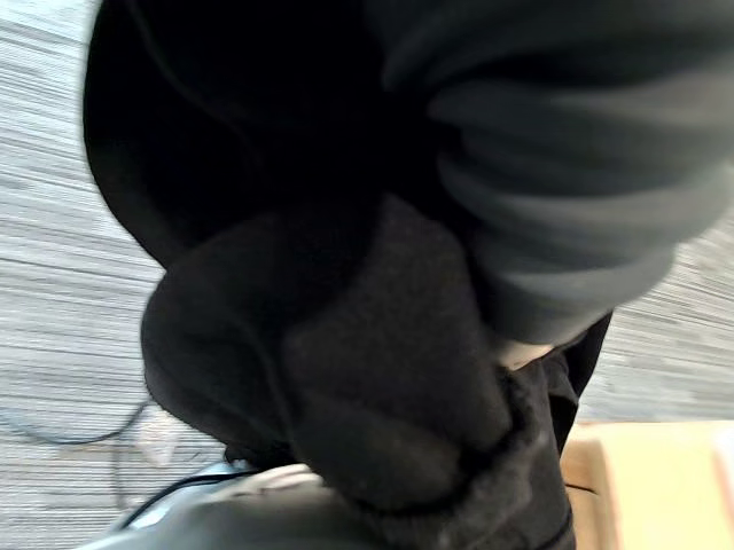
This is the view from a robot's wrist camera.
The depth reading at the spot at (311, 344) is 7.1 centimetres.
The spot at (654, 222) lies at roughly 6.1 centimetres from the camera.
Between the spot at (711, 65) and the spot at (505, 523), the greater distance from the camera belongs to the spot at (505, 523).
